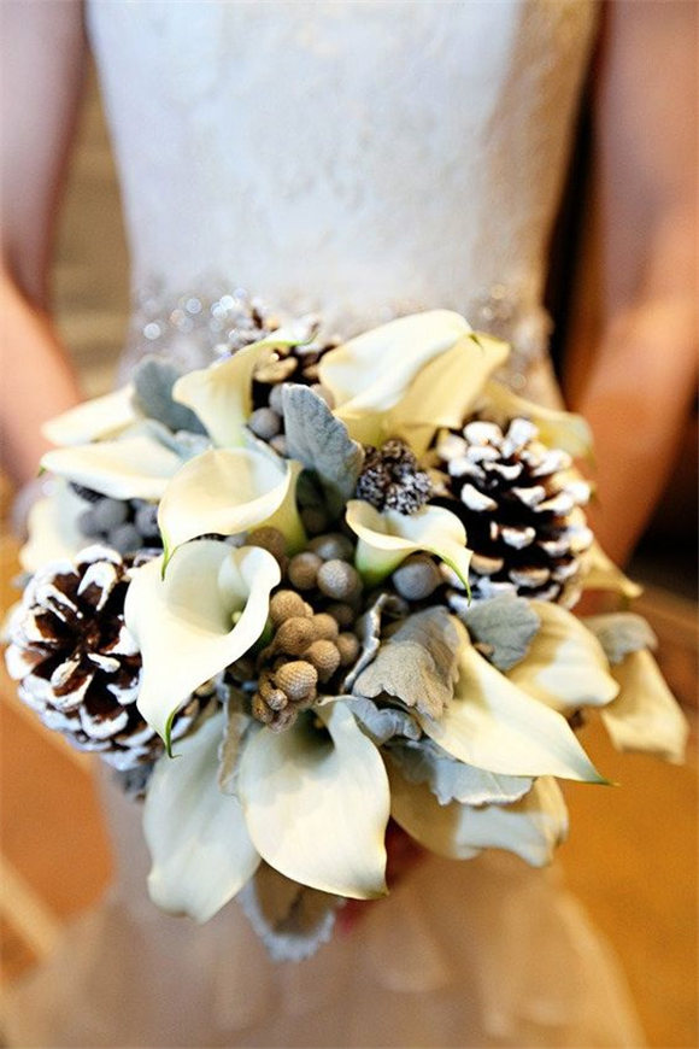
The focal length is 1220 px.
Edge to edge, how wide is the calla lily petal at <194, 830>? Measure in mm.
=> ~41 millimetres
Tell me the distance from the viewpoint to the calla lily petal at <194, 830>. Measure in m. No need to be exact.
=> ~0.50 metres
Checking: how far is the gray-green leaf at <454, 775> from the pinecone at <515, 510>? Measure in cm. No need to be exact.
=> ~11 centimetres
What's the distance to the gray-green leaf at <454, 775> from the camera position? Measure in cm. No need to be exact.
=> ~47 centimetres
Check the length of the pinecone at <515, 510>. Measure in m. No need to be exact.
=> ~0.08 metres
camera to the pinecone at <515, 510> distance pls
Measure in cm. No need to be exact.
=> ~48 centimetres
